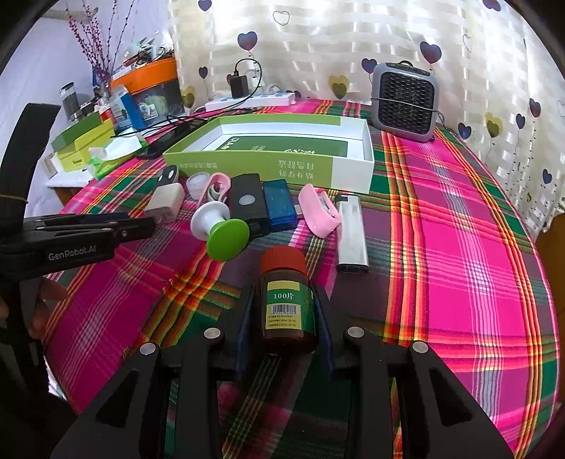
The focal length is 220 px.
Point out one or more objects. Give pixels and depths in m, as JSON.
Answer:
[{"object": "blue box", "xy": [279, 203], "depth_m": 0.169}, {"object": "brown bottle", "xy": [288, 300], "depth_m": 0.094}, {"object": "power strip", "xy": [251, 101], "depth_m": 0.489}, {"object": "pink holder", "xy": [320, 208], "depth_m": 0.148}, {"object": "silver lighter", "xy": [350, 233], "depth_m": 0.148}, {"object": "grey heater", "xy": [406, 99], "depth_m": 0.251}]

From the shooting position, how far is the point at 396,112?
10.85 inches

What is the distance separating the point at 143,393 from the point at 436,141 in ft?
1.62

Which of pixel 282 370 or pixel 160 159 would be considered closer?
pixel 282 370

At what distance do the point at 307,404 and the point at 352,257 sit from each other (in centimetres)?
9.2

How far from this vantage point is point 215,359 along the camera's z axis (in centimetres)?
6.5

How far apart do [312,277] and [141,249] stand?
0.490 ft

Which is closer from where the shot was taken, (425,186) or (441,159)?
(425,186)

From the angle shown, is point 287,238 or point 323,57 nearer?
point 287,238

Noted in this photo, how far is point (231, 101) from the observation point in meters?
0.50

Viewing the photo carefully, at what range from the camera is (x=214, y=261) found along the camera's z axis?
0.496 feet

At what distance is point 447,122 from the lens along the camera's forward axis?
0.40 metres

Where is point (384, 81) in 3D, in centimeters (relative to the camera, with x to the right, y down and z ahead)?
(16.4, -24.7, 25.2)

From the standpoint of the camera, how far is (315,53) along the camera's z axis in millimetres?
424

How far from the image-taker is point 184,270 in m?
0.15

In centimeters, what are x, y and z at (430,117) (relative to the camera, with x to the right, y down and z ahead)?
(24.3, -19.3, 25.1)

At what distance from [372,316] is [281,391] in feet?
0.22

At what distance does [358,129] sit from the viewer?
0.27 meters
